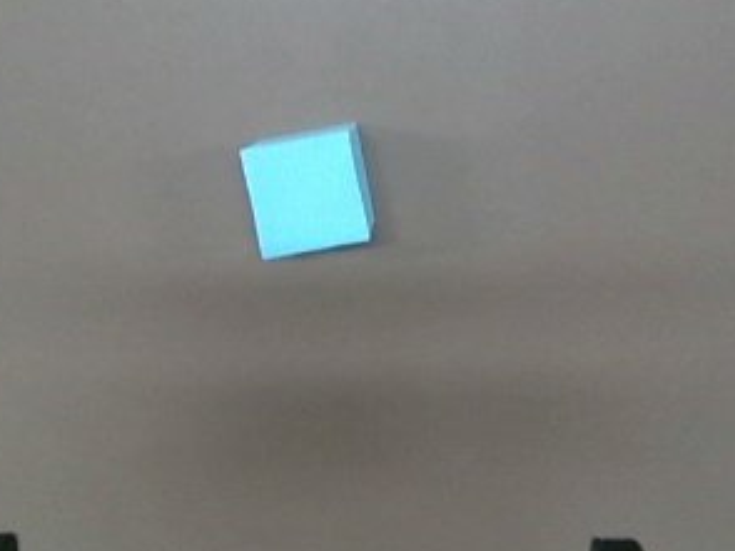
distance from camera to the point at (x=614, y=71)? Approximately 541 millimeters
distance from camera to the point at (x=713, y=445)? Approximately 596 millimeters
distance from camera to the point at (x=235, y=497)? Approximately 614 millimeters
distance from camera to the point at (x=397, y=43)? Approximately 543 millimeters
